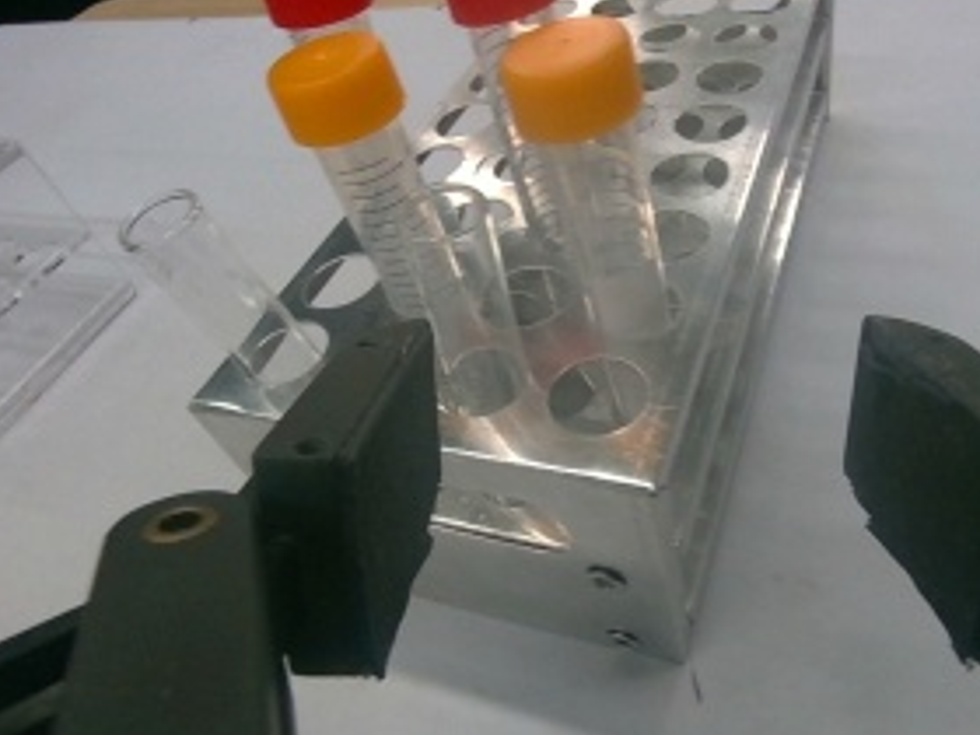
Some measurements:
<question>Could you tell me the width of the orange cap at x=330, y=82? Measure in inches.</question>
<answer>Looks like 0.8 in.</answer>
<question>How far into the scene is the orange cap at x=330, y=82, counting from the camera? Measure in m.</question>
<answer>It's about 0.122 m away.</answer>
